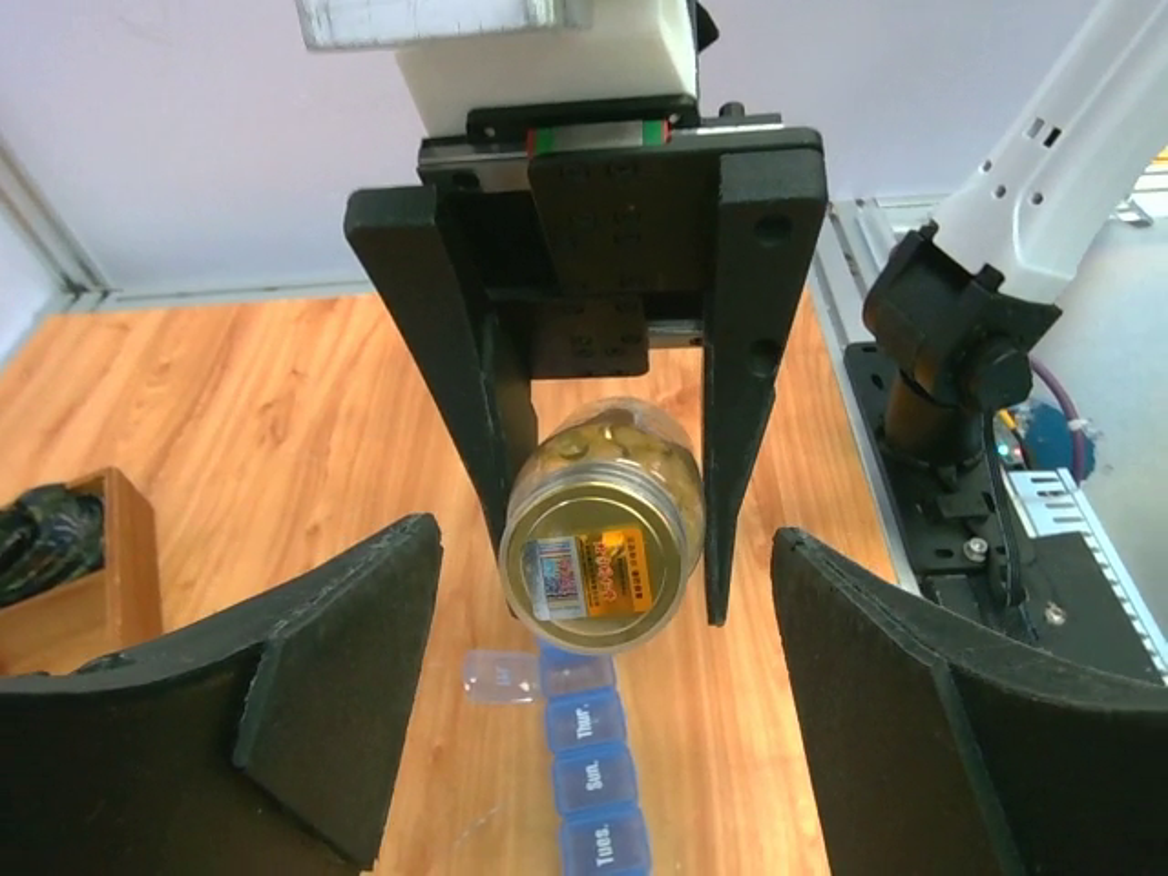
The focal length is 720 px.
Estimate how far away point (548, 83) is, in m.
0.14
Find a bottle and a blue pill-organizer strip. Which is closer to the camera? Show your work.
Bottle: at (606, 510), depth ≈ 14.5 cm
Blue pill-organizer strip: at (594, 774), depth ≈ 33.7 cm
Compare the depths: 14.5 < 33.7
Answer: bottle
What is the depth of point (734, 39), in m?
0.58
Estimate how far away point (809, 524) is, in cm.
44.7
